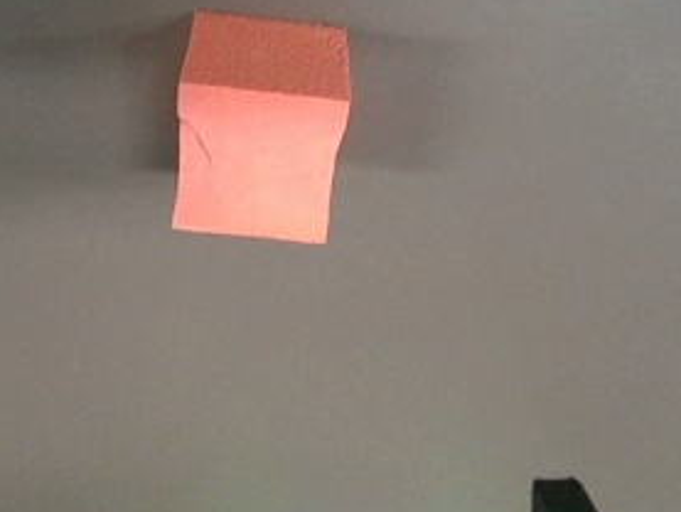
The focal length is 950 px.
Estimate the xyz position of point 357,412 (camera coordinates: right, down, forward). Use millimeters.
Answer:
(8, 79, 505)

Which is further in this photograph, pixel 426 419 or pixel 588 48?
pixel 426 419

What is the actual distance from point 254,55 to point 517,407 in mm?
254

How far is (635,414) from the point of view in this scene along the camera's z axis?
509 mm

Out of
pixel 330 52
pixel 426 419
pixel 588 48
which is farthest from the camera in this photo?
pixel 426 419

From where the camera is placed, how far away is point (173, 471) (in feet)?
1.744

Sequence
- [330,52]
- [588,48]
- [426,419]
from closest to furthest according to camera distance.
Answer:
[330,52] < [588,48] < [426,419]

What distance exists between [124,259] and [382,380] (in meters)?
0.144

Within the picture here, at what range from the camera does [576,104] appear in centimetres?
38.9

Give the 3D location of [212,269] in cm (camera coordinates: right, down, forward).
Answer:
(-5.9, 0.6, 44.2)

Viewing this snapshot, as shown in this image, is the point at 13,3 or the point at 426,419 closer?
the point at 13,3

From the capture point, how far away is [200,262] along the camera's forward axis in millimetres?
439

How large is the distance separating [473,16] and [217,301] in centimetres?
18.3

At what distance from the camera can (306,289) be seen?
1.476 ft

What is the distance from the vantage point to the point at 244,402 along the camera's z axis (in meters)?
0.498

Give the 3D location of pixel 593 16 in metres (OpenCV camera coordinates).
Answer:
(0.098, -0.093, 0.363)

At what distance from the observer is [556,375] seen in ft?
1.606

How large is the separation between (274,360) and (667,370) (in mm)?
197

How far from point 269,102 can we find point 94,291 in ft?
0.567

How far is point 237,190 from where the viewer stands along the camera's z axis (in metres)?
0.340

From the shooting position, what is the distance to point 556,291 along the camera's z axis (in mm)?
453

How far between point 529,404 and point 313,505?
0.456ft
